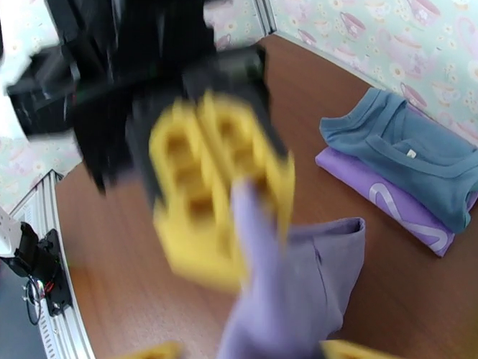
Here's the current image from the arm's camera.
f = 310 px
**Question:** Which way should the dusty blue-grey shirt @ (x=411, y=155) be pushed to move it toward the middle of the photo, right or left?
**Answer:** left

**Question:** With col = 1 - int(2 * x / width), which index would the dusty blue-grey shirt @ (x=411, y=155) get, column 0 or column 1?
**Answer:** column 0

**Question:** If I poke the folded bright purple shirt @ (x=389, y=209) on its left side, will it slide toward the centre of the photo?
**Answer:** no

